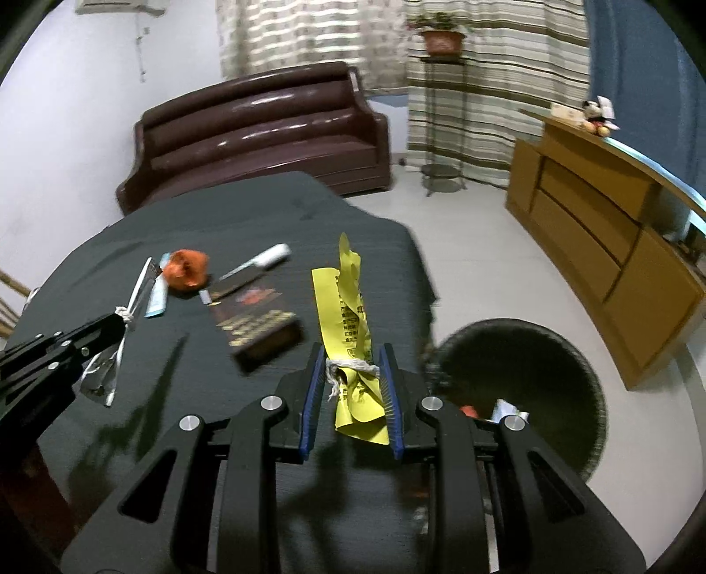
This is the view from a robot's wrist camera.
<question>Where in the image do you see a plant stand, and how far from the camera (in centimetres)?</question>
<answer>(438, 110), 153.7 centimetres</answer>
<question>Give a pixel on a round black bin, and its distance along the optical axis in centimetres.</question>
<answer>(521, 389), 31.3 centimetres</answer>
<question>More than 30 centimetres between the camera and the crumpled yellow wrapper? Return a boolean.</question>
<answer>false</answer>
